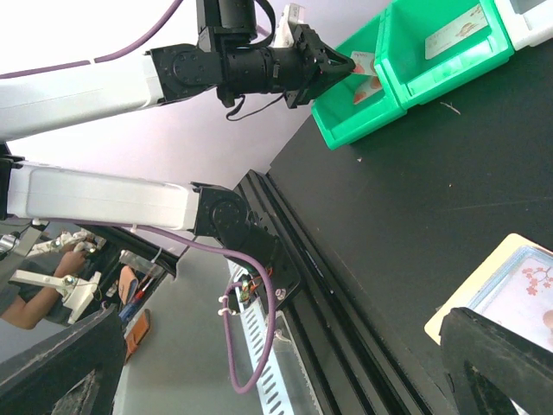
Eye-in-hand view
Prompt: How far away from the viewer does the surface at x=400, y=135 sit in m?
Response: The photo places the surface at x=400, y=135 at a depth of 0.438 m.

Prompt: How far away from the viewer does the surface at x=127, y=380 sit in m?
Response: The photo places the surface at x=127, y=380 at a depth of 0.681 m.

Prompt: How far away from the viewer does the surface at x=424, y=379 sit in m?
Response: The photo places the surface at x=424, y=379 at a depth of 0.260 m.

